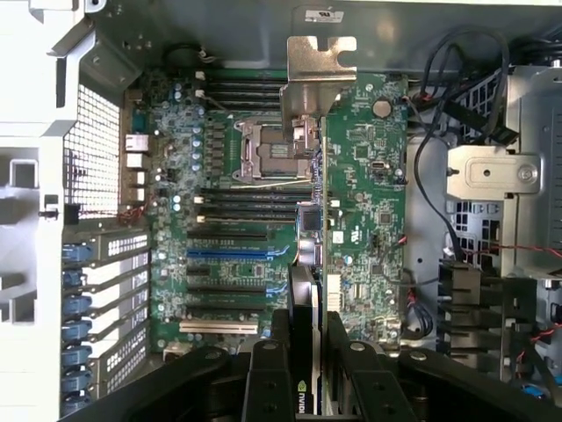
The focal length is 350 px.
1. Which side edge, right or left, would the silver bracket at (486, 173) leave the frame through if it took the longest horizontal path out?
Left
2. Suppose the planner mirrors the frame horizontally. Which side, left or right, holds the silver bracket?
Left
